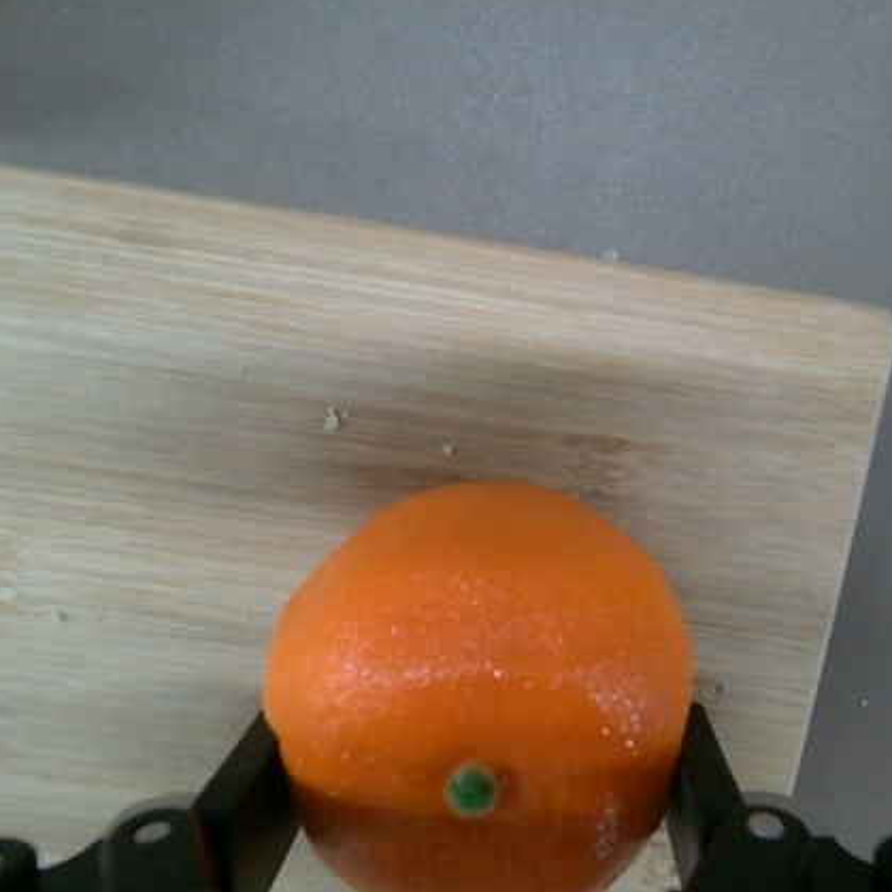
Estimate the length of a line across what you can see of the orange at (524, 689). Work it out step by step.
True size ≈ 6.7 cm
Edges: (290, 772), (685, 633)
Apparent size = √((685 − 290)² + (772 − 633)²) = 419 px
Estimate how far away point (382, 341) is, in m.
0.165
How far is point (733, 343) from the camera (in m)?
0.167
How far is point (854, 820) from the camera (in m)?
0.202
